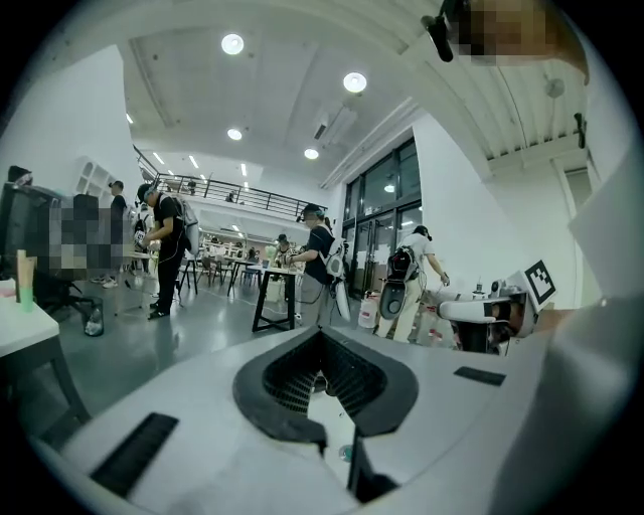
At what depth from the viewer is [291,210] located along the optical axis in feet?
20.53

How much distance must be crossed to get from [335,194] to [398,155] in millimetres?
3005

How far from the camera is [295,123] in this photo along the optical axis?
13.781 ft

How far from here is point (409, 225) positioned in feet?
10.63

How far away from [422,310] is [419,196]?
8.145 ft

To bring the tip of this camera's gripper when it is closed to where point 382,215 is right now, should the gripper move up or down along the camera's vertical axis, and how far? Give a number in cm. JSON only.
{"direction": "up", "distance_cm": 109.9}

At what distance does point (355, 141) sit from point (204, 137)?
560.8cm

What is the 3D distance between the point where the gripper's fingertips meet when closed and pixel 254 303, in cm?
290.2

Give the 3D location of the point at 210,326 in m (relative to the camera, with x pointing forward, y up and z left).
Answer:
(1.390, -0.826, 1.228)

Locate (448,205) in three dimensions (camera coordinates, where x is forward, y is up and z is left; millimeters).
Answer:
(2014, 792, -2132)

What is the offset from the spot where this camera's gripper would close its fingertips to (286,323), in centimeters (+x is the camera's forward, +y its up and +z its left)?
(178.4, -88.8, 45.9)

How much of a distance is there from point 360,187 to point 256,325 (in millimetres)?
5251

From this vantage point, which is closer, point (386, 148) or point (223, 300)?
point (223, 300)

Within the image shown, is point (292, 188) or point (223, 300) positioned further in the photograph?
point (292, 188)

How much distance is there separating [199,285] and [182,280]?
992mm

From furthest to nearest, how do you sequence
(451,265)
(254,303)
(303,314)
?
(254,303), (451,265), (303,314)

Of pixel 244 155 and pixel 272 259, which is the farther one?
pixel 244 155

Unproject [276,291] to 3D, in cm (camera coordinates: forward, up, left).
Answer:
(306.6, -80.1, 92.1)

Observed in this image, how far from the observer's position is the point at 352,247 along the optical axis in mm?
4985

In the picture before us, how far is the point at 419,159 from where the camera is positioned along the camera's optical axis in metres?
2.60

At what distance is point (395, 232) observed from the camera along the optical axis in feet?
11.36

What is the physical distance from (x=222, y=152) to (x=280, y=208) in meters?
3.46

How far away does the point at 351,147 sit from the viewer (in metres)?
4.80

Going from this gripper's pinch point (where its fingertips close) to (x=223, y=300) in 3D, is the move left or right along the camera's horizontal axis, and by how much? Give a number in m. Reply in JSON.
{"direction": "left", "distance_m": 1.710}

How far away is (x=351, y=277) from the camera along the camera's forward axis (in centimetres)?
475.8

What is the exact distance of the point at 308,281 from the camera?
1364 mm

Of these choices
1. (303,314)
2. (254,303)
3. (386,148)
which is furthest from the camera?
(386,148)
